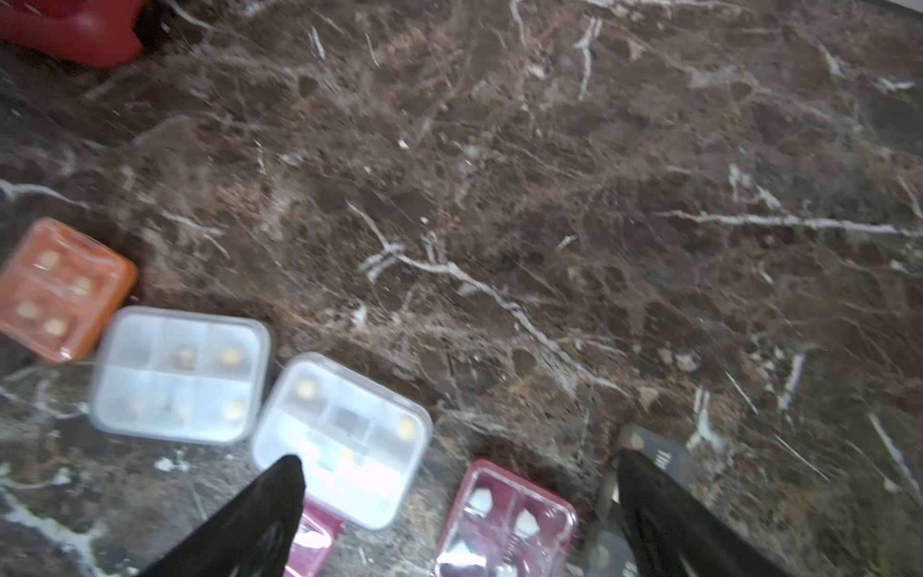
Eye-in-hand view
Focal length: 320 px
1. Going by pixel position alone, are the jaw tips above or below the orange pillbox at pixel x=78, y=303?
below
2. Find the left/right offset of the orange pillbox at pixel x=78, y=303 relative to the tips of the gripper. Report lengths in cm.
25 to the left
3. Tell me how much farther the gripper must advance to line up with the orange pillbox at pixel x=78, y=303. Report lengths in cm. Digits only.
12
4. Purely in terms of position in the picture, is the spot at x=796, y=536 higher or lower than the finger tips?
lower
